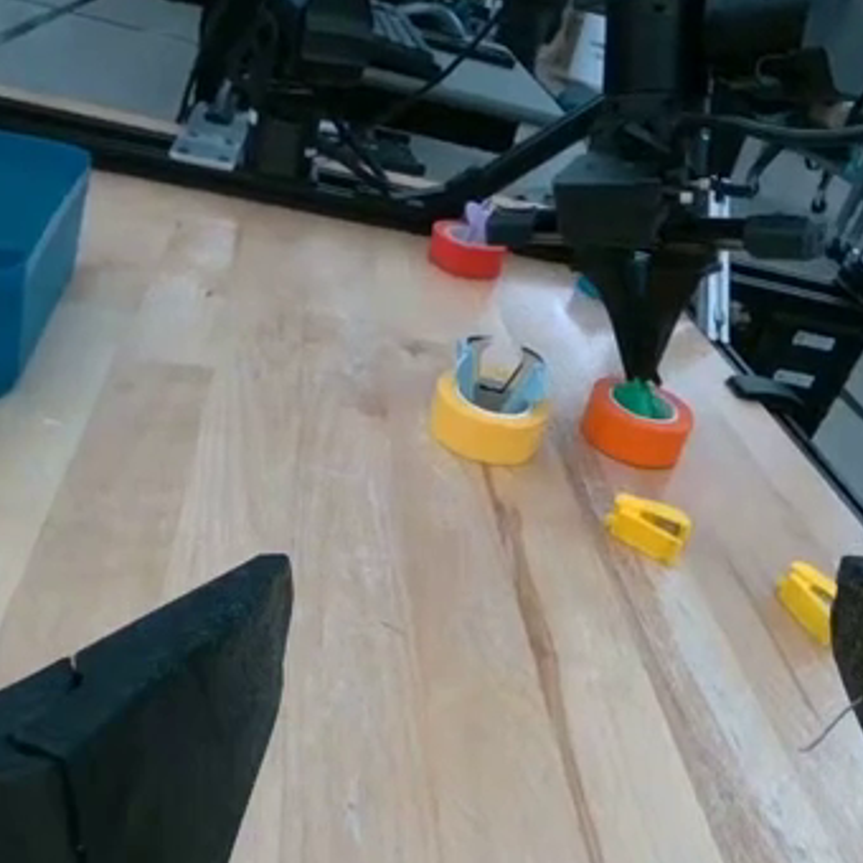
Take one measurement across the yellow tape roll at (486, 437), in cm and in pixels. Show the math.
Physical size ≈ 6.0 cm
Edge pixels: (432, 406), (541, 441)
Apparent size = √((541 − 432)² + (441 − 406)²) = 114 px
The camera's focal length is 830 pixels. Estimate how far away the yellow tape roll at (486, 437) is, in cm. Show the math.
Distance = focal length × physical size / apparent size = 830 × 6.0 / 114 = 43.7 cm
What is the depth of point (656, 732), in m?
0.303
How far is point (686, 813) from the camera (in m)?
0.276
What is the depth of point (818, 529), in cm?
46.2
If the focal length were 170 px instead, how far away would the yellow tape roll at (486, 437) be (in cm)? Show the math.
Distance = focal length × physical size / apparent size = 170 × 6.0 / 114 = 8.9 cm
